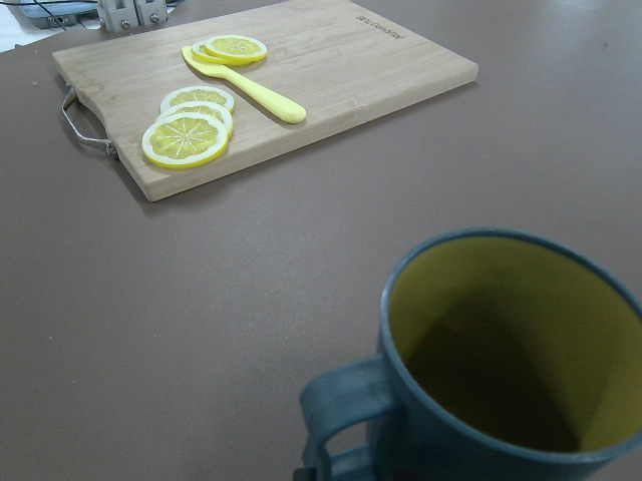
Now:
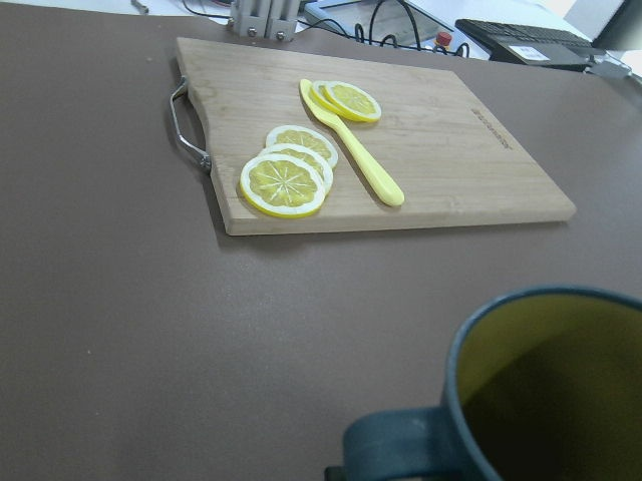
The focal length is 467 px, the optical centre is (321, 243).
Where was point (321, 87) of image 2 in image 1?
[202, 47]
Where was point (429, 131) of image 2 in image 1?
[319, 49]
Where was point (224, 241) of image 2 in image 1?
[150, 209]
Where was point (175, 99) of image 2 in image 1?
[67, 108]
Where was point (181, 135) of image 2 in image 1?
[81, 135]
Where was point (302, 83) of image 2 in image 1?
[184, 50]
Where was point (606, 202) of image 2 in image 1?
[511, 53]
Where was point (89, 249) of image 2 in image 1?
[25, 256]
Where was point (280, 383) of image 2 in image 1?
[234, 302]
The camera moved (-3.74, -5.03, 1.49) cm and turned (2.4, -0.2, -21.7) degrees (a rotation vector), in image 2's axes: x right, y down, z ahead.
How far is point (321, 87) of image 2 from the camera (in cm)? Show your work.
Match in image 1: (202, 47)
Lens distortion: small
Corrected for the turn = (202, 47) rotated by (-2.4, 0.2, 21.7) degrees = (282, 40)
Shift in y = 40 − 87 = -47 px
Pixels from centre = 40 − 243 = -203 px
Depth = (focal length × move down − pixels from centre × move ahead) / shift = (467 × (-5.03) − (-203) × 1.49) / (-47) = (-2349.01 − (-302.47)) / (-47) = -2046.54 / (-47) = 43.5 cm
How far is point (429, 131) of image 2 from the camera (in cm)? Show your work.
Match in image 1: (319, 49)
Lens distortion: small
Corrected for the turn = (319, 49) rotated by (-2.4, 0.2, 21.7) degrees = (388, 84)
Shift in y = 84 − 131 = -47 px
Pixels from centre = 84 − 243 = -159 px
Depth = (focal length × move down − pixels from centre × move ahead) / shift = (467 × (-5.03) − (-159) × 1.49) / (-47) = (-2349.01 − (-236.91)) / (-47) = -2112.1 / (-47) = 44.9 cm
